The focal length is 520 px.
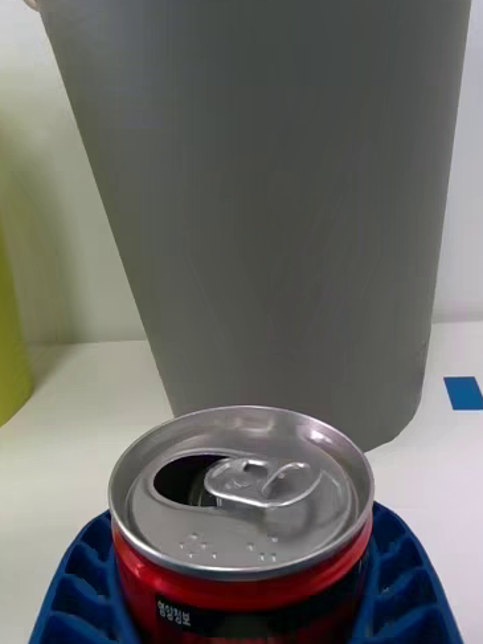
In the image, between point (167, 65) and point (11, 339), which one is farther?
point (11, 339)

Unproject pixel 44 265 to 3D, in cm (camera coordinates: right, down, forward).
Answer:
(-16.6, -4.7, 43.8)

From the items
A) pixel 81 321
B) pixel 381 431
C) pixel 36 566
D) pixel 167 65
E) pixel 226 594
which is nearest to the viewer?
pixel 226 594

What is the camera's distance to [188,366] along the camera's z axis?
0.861 feet

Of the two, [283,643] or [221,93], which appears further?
[221,93]

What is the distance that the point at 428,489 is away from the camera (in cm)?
24.0

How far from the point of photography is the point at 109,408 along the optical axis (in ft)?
1.141

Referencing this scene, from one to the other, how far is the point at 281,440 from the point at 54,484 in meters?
0.196

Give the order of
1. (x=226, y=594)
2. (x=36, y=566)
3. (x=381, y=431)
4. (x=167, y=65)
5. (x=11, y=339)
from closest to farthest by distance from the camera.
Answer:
(x=226, y=594)
(x=167, y=65)
(x=36, y=566)
(x=381, y=431)
(x=11, y=339)

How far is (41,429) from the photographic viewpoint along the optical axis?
33.3cm

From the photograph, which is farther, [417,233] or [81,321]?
[81,321]

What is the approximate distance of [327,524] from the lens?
100mm

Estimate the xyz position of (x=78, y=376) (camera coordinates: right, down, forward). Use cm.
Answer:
(-12.5, 4.2, 39.7)

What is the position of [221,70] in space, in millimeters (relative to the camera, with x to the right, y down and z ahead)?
(-7, -86, 181)

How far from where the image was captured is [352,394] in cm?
25.1

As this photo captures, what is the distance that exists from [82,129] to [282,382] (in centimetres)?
14.6

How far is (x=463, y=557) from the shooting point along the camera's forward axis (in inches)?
7.95

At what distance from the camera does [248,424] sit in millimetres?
133

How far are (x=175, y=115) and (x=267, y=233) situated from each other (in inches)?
2.21

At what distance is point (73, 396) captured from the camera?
14.49 inches

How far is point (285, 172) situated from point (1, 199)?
305 millimetres

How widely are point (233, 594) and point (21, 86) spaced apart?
1.300 ft

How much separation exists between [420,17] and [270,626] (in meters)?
0.198
